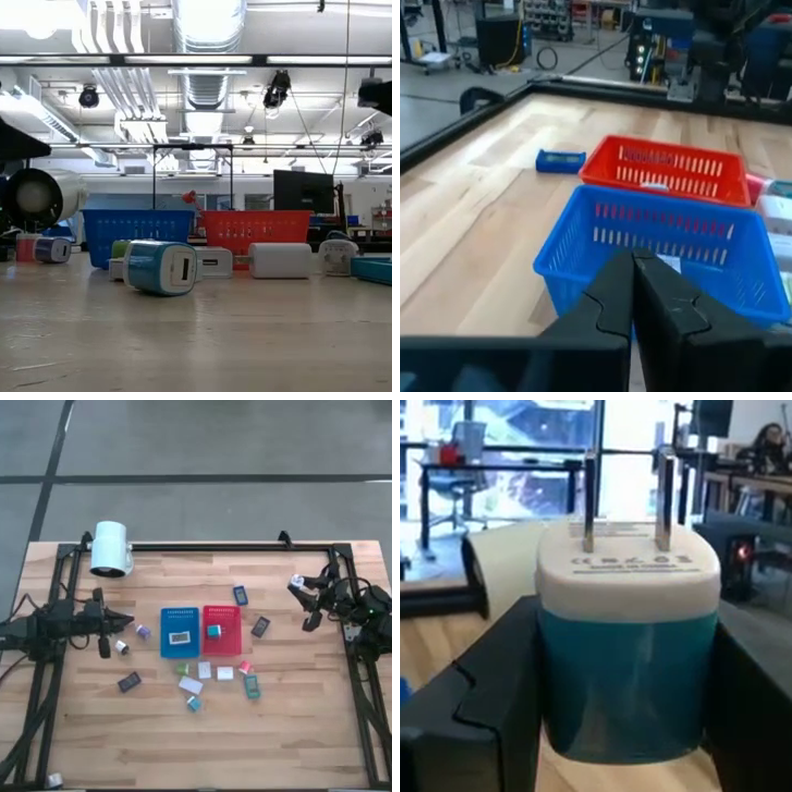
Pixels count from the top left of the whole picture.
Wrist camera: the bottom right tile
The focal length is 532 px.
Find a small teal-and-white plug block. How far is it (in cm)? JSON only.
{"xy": [628, 636], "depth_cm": 8.4}
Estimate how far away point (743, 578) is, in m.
3.59
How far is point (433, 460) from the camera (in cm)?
423.5
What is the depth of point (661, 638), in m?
0.09
